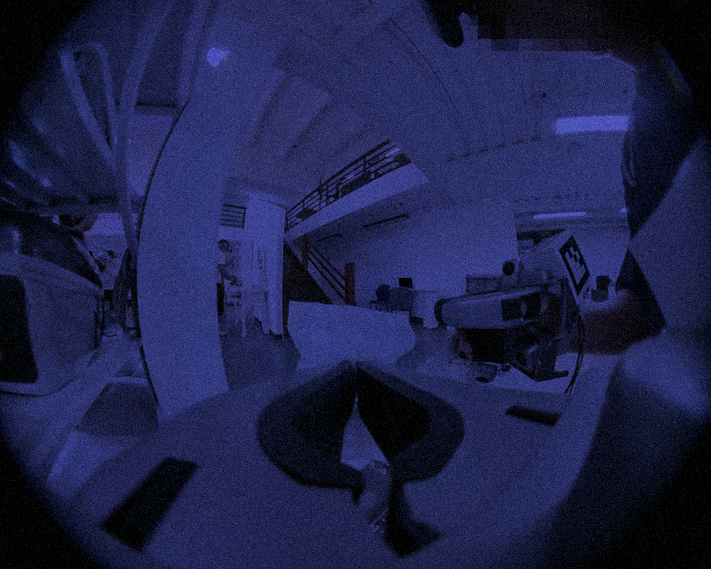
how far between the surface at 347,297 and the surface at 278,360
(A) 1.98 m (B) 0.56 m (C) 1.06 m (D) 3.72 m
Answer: (A) 1.98 m
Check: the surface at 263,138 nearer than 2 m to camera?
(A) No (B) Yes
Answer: (A) No
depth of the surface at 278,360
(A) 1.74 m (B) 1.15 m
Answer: (A) 1.74 m
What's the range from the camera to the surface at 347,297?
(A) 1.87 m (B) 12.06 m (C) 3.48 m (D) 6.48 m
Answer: (C) 3.48 m
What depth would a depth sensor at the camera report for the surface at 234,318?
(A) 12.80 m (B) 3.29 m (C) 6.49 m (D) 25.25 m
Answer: (B) 3.29 m
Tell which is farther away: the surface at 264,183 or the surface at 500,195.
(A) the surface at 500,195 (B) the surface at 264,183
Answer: (B) the surface at 264,183
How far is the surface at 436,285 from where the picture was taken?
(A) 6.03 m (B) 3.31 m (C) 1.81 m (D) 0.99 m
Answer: (B) 3.31 m
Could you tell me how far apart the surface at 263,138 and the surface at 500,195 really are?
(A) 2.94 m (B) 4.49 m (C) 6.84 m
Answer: (C) 6.84 m
